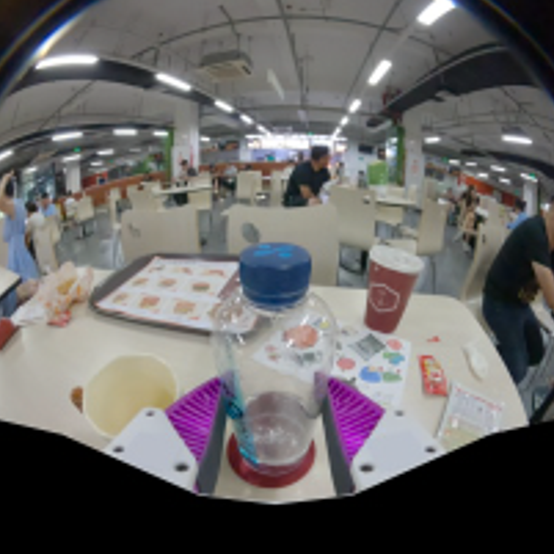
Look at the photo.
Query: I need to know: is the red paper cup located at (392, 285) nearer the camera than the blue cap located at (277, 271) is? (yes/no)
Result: No
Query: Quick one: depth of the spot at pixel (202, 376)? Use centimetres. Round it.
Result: Estimated at 29 centimetres.
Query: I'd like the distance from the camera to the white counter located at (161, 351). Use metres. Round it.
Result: Its depth is about 0.32 metres.
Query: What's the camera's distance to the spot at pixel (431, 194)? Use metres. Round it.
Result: The camera is 5.32 metres from the spot at pixel (431, 194).
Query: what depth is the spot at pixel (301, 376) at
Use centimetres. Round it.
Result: 9 centimetres.
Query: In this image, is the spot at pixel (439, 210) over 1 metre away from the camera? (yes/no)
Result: Yes
